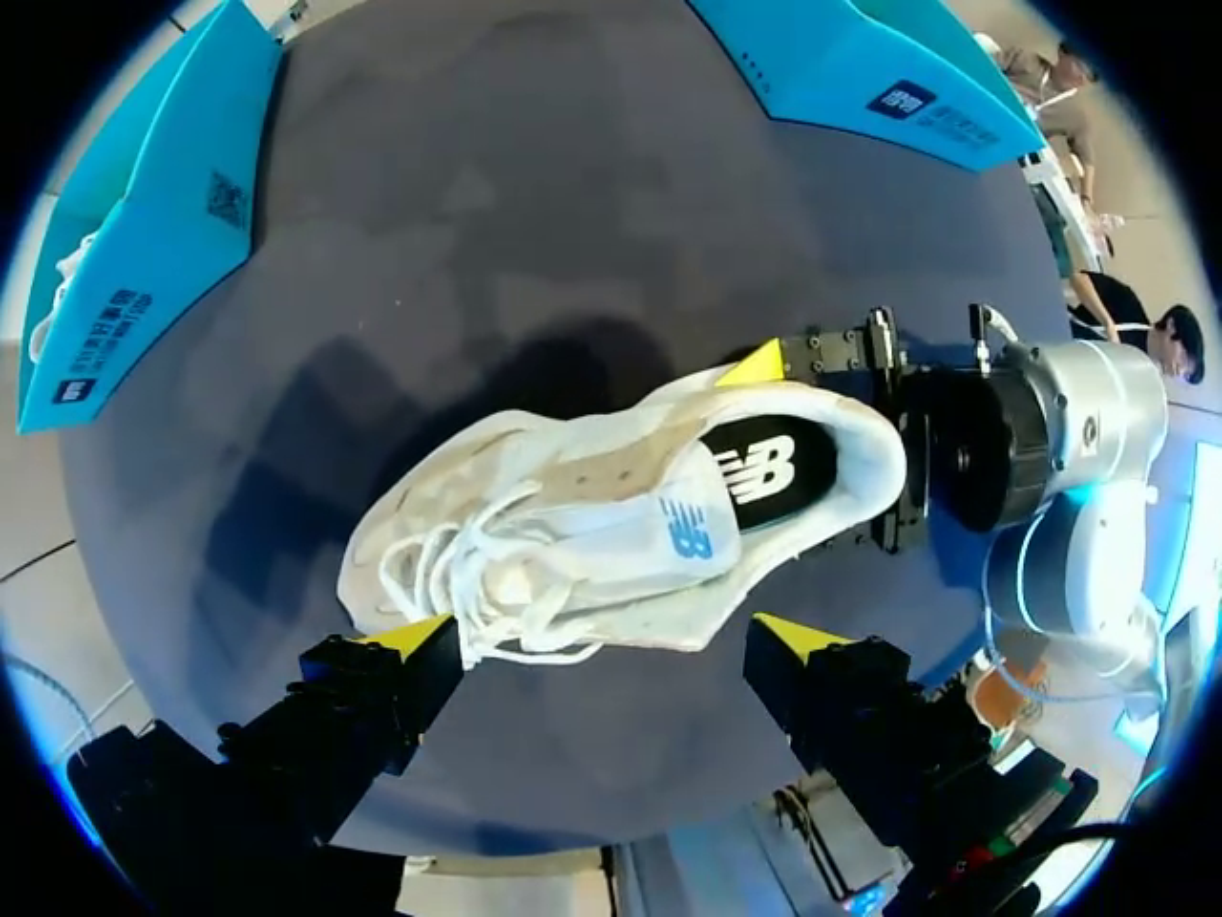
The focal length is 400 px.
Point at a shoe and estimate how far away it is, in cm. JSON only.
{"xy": [625, 526], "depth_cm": 14.1}
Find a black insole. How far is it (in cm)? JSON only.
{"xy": [774, 457], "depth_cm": 19.7}
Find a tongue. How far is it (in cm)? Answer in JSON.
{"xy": [669, 539], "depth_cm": 14.1}
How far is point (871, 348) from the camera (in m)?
0.17
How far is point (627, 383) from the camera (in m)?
0.23
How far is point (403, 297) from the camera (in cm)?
20.5
